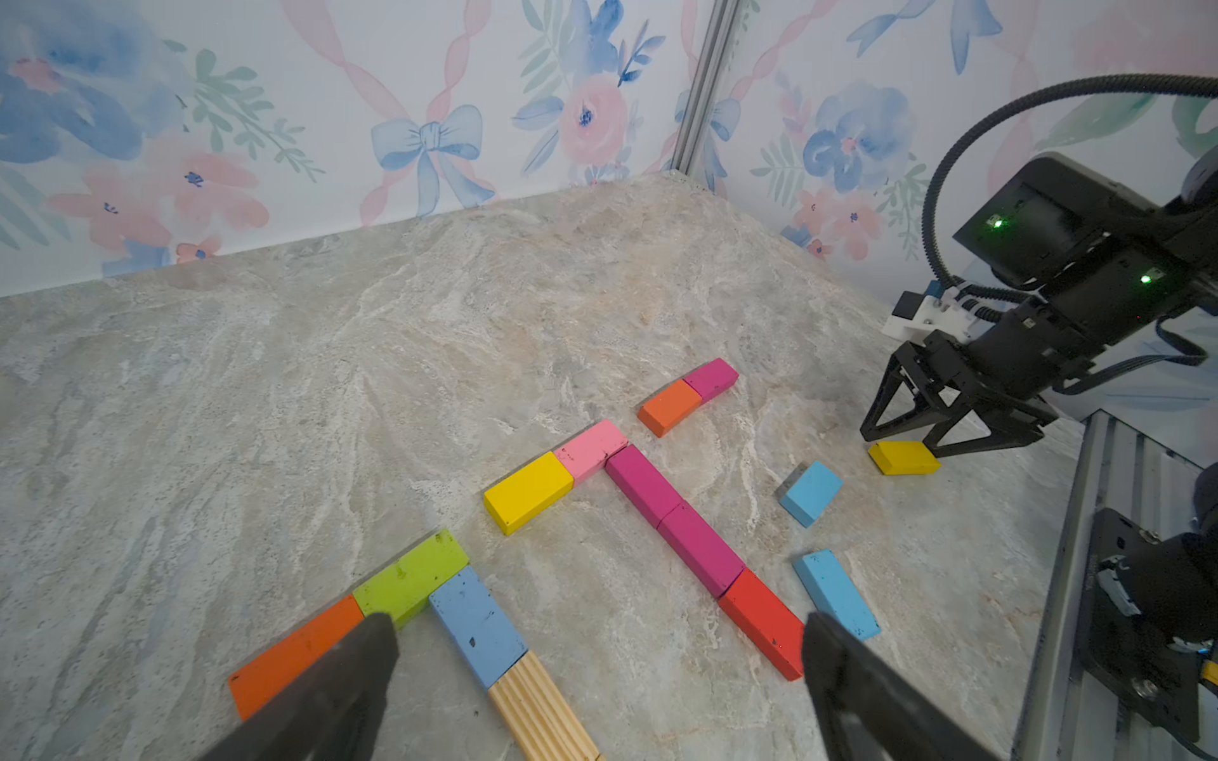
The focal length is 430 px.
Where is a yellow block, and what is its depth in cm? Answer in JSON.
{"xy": [535, 487], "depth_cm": 31.2}
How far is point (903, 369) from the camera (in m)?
0.38
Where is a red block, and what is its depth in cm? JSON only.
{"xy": [750, 604], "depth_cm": 28.5}
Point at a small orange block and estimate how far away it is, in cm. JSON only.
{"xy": [679, 400], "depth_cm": 39.9}
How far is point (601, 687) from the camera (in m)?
0.25
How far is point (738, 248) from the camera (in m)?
0.64
